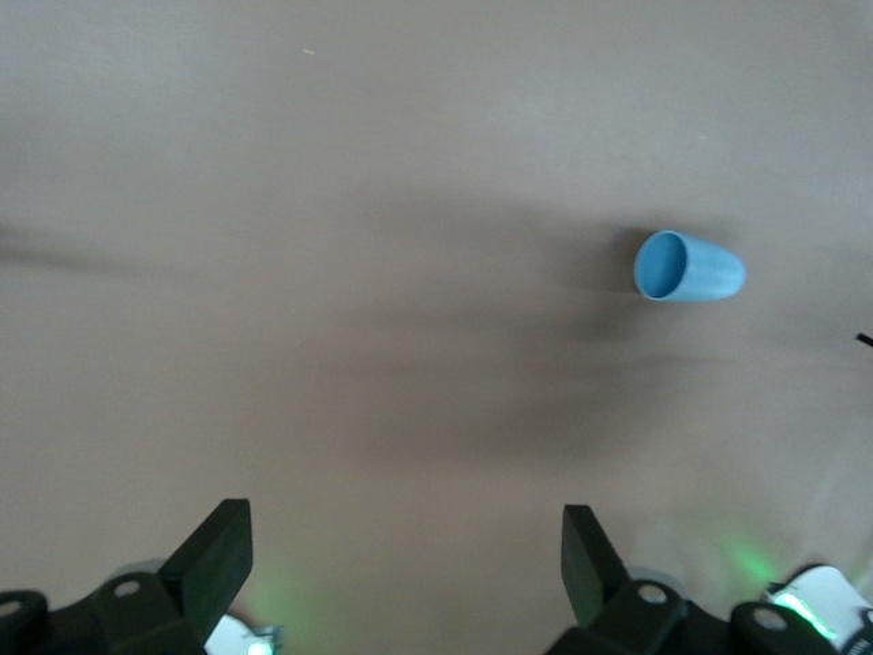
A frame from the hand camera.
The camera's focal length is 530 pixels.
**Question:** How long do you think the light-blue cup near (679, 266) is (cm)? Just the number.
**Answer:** 13

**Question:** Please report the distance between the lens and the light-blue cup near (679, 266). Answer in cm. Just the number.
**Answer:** 59

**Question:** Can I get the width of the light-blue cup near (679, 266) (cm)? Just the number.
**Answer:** 7

